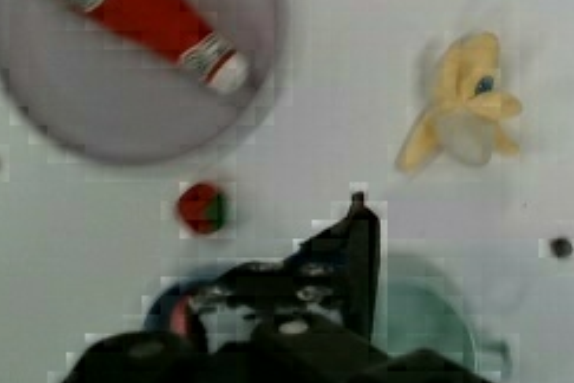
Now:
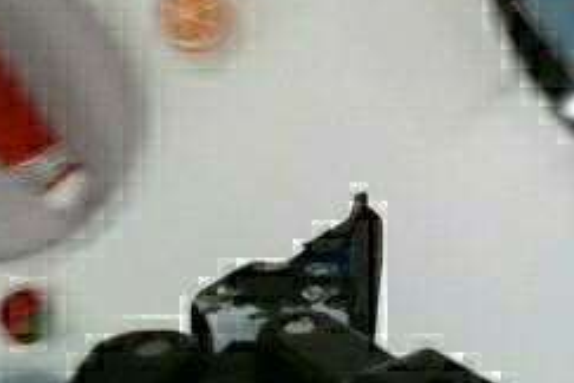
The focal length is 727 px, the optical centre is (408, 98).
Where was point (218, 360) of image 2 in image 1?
on the gripper
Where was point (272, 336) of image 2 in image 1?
on the gripper
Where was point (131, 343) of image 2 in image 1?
on the gripper
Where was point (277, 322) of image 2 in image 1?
on the gripper
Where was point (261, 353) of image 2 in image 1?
on the gripper
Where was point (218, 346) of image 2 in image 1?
on the gripper
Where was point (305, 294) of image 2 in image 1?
on the gripper
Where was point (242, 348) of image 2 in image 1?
on the gripper
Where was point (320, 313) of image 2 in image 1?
on the gripper
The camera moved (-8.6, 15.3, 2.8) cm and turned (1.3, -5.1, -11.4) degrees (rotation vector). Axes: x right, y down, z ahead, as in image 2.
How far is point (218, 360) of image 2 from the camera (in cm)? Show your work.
Match in image 1: it moves with the camera, so can't triangulate
Estimated depth ≈ 10.0 cm
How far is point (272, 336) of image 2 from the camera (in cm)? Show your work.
Match in image 1: it moves with the camera, so can't triangulate
Estimated depth ≈ 9.7 cm
